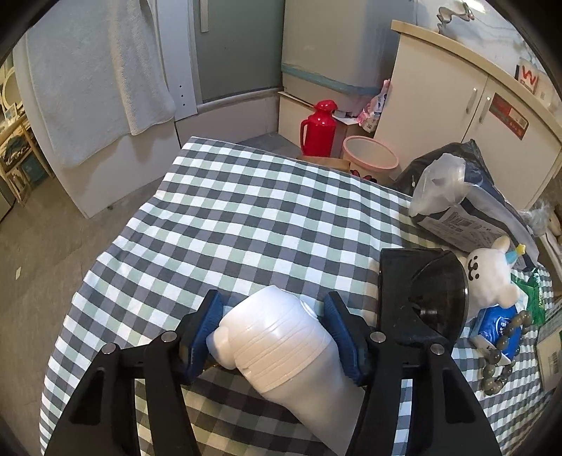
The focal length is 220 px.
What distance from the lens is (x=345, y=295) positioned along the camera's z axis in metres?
0.125

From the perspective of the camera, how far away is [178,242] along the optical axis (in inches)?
5.60

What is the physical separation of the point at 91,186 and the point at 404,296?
1.157 metres

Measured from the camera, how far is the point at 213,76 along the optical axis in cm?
77.2

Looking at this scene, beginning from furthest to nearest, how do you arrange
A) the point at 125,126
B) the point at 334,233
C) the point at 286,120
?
1. the point at 286,120
2. the point at 125,126
3. the point at 334,233

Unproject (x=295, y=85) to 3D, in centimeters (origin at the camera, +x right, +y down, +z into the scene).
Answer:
(11.6, -77.0, 86.5)

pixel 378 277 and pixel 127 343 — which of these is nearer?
pixel 127 343

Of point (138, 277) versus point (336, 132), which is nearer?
point (138, 277)

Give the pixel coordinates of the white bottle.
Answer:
(281, 345)

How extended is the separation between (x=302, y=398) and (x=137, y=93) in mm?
954

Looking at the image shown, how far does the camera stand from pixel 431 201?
0.118 metres

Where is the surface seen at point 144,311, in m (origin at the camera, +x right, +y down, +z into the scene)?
(-0.079, 0.044, 0.112)

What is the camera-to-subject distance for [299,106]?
93.3cm

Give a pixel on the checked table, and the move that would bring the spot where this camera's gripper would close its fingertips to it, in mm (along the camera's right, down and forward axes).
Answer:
[246, 218], offset (-19, -51, 24)

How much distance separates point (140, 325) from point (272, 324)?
88mm

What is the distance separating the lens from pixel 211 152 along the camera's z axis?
18.4 cm

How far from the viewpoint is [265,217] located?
6.10 inches

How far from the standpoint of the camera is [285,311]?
0.081 m

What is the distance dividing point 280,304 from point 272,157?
0.464ft
